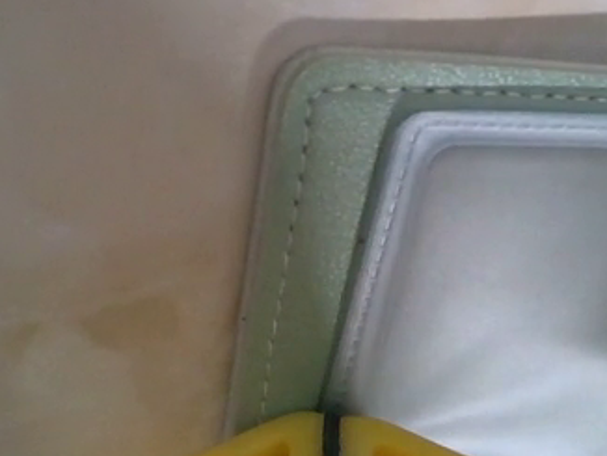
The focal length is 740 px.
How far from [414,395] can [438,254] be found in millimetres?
22

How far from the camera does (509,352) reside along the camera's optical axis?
0.101m

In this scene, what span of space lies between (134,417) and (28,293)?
0.072ft

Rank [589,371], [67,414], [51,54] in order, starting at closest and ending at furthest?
[51,54]
[67,414]
[589,371]

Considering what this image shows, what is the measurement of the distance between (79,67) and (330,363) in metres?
0.046

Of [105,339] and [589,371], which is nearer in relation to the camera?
[105,339]

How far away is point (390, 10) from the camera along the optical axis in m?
0.070

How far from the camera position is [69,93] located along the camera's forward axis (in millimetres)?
61

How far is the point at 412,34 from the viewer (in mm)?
73

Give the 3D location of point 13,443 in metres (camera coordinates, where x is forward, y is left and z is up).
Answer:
(0.078, 0.030, -0.022)

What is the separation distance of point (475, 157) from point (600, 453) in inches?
2.85

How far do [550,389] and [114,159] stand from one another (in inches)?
2.97

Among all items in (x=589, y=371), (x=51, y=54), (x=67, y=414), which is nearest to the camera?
(x=51, y=54)

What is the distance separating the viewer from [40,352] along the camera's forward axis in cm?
7.4

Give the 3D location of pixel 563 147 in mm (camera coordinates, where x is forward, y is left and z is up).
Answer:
(85, -31, 9)

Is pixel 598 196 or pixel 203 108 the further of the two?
pixel 598 196

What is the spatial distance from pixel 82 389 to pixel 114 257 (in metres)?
0.016

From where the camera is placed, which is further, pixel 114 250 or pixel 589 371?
pixel 589 371

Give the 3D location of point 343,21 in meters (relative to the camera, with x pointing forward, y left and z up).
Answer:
(0.069, -0.004, 0.020)

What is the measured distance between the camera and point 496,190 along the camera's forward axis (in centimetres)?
8.5

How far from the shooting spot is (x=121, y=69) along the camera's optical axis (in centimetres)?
6.2

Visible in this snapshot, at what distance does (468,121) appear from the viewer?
7.8 cm

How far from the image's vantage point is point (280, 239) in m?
0.077
